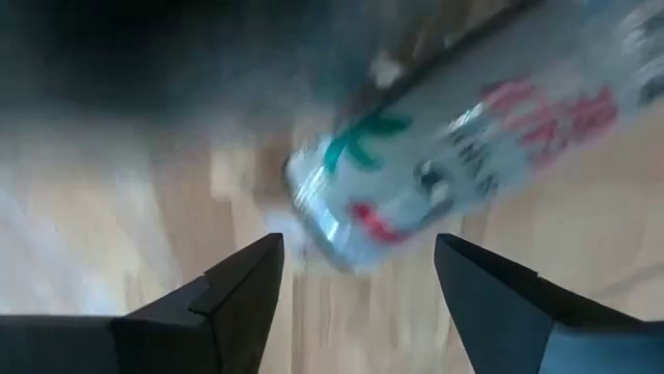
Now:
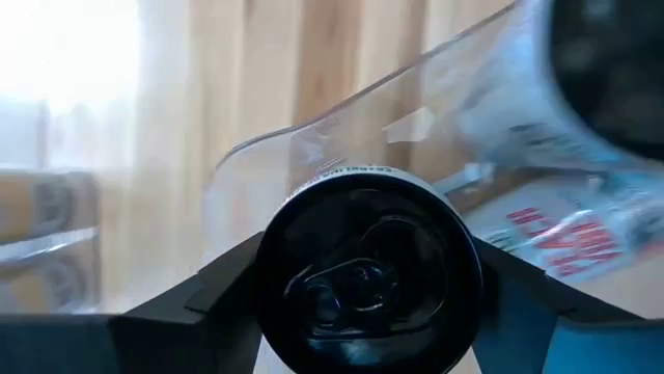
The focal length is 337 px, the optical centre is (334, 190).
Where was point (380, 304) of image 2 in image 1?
moved
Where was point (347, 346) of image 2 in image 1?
out of view
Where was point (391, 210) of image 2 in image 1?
moved
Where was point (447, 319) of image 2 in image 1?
moved
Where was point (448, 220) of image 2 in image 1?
moved
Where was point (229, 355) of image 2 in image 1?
on the gripper
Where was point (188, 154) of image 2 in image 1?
out of view
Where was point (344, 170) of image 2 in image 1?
moved
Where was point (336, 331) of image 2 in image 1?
moved
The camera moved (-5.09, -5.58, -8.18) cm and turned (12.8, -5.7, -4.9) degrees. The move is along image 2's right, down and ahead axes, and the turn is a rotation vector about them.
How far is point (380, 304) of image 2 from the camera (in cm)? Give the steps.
In image 1: it moved, so can't triangulate
Depth by eye: about 7.9 cm
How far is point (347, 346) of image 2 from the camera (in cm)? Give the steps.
In image 1: out of view, so can't triangulate
Depth by eye: about 7.9 cm
